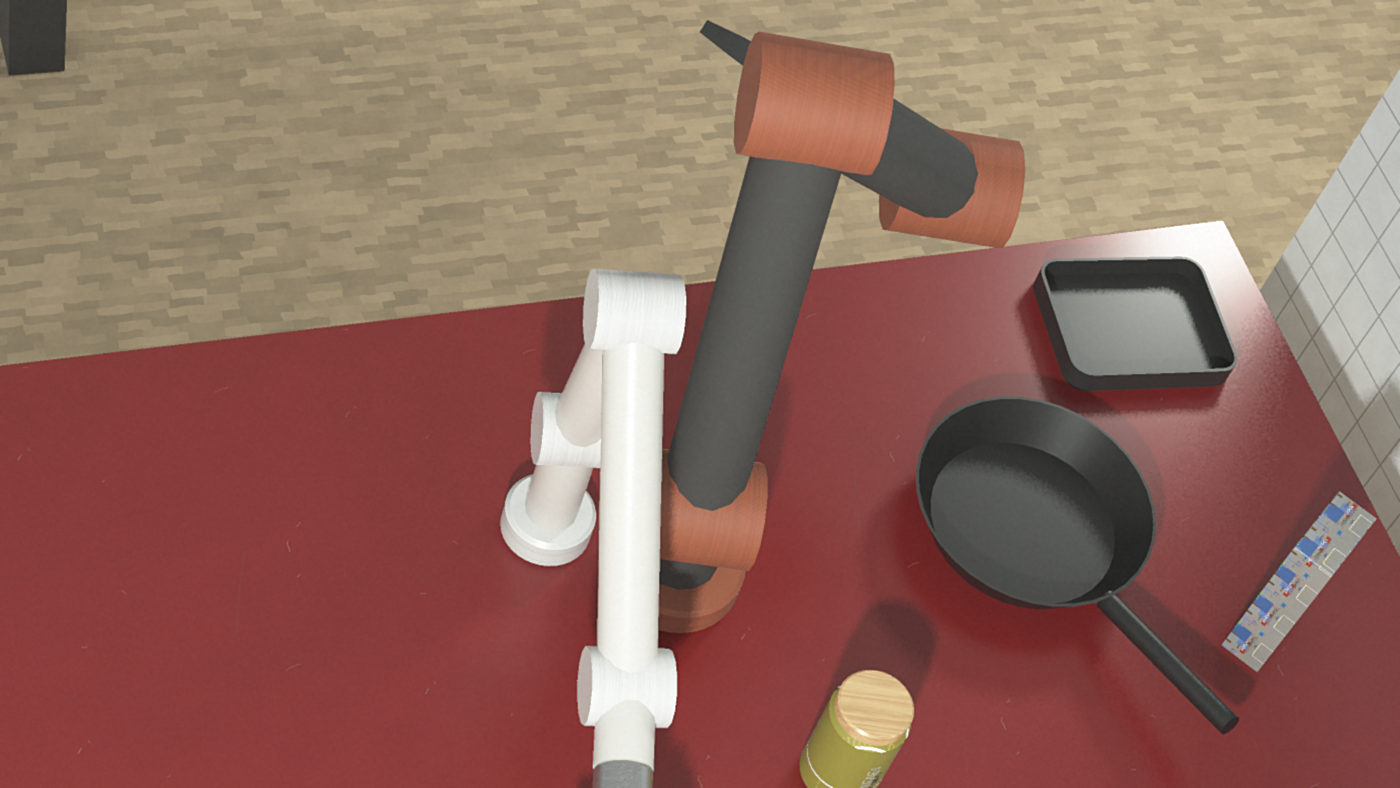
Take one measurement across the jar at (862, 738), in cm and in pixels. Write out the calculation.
Actual size ≈ 7.1 cm
Endpoints: (821, 716), (895, 755)
Apparent size = √((895 − 821)² + (755 − 716)²) = 84 px
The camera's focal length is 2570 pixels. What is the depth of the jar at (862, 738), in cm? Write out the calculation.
Depth = focal length × actual size / apparent size = 2570 × 7.1 / 84 = 217.2 cm
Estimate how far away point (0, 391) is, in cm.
231.9
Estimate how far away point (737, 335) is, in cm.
211.4
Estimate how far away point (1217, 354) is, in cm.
266.9
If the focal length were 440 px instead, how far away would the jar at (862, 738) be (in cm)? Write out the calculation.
Depth = focal length × actual size / apparent size = 440 × 7.1 / 84 = 37.2 cm
